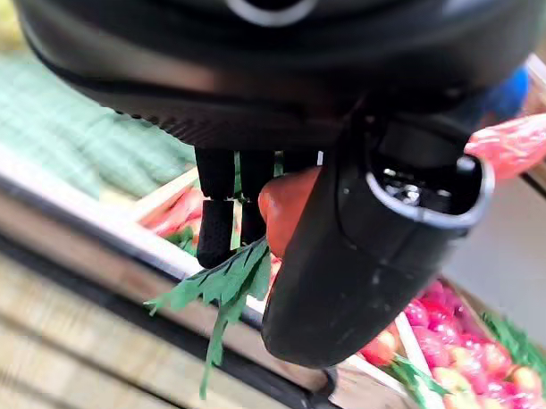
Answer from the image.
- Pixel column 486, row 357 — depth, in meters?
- 0.467 m
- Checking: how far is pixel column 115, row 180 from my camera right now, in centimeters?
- 34.6 cm
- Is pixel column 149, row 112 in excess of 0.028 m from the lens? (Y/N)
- Y
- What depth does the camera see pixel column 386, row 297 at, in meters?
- 0.064 m
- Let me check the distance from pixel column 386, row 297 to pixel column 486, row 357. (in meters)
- 0.601 m
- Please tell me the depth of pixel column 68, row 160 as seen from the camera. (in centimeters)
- 30.6 cm
